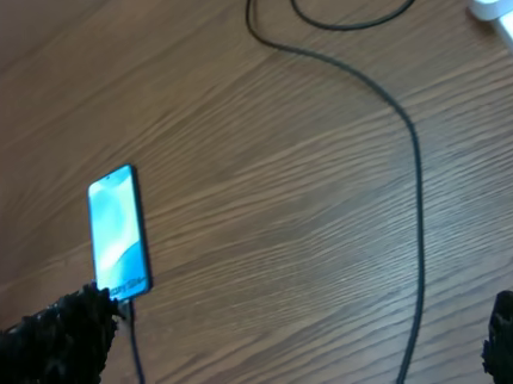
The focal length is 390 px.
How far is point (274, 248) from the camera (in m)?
0.379
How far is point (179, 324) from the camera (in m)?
0.397
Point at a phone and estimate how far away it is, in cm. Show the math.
Pixel: (121, 254)
Edges: (110, 172), (125, 298)
Size in pixels = √((125 − 110)² + (298 − 172)²) = 127 px
Actual size ≈ 15.4 cm
Depth = focal length × actual size / size in pixels = 390 × 15.4 / 127 = 47.3 cm
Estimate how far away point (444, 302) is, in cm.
31.0
